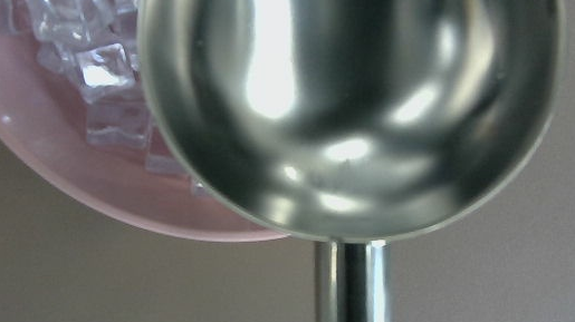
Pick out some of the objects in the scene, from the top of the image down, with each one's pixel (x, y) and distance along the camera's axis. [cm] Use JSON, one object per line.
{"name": "clear ice cube", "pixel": [50, 56], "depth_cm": 19.0}
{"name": "clear ice cube", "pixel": [98, 72], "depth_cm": 19.2}
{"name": "clear ice cube", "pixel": [109, 123], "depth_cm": 19.9}
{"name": "clear ice cube", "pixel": [159, 159], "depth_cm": 20.5}

